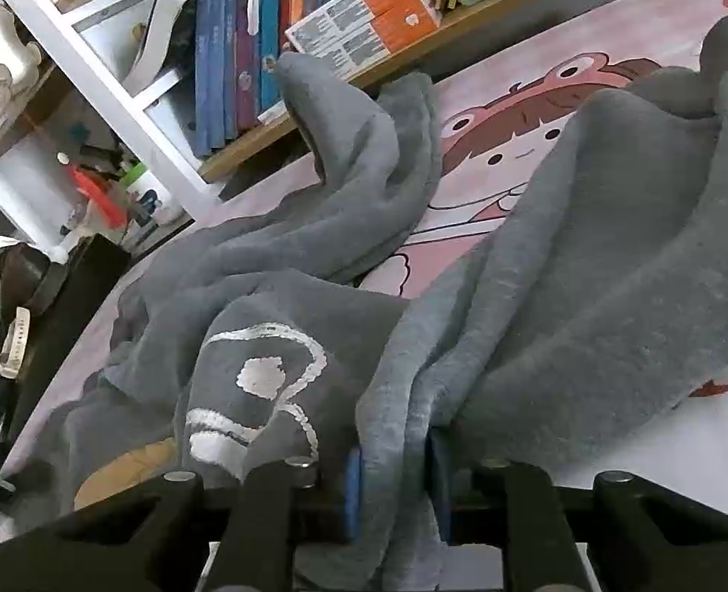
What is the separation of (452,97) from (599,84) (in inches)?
6.24

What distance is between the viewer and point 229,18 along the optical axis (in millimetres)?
584

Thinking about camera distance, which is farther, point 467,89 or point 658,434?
point 467,89

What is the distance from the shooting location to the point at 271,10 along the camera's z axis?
566mm

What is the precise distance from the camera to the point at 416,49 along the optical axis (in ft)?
1.66

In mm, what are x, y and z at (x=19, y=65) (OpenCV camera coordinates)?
(-452, -299, 569)

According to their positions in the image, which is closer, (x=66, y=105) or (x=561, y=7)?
(x=561, y=7)

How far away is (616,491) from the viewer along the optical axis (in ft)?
0.26

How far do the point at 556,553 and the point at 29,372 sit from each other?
0.73 m

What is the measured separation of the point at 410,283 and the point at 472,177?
0.09 metres

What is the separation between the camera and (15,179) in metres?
0.86

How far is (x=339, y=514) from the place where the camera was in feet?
0.28

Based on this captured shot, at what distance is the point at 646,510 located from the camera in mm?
73

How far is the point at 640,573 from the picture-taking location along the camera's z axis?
0.06m

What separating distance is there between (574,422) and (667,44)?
0.29m

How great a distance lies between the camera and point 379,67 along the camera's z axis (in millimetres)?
526

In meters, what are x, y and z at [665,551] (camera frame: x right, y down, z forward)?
(0.039, 0.033, 0.058)

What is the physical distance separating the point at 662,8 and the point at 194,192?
546 mm

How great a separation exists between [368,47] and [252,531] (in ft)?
1.75

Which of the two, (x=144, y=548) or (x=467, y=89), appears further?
(x=467, y=89)

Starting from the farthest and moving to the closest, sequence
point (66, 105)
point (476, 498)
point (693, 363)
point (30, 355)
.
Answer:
1. point (66, 105)
2. point (30, 355)
3. point (693, 363)
4. point (476, 498)

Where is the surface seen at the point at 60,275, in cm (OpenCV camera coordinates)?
(-43.8, -3.1, 70.9)

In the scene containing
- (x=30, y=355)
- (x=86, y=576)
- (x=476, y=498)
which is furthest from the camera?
(x=30, y=355)
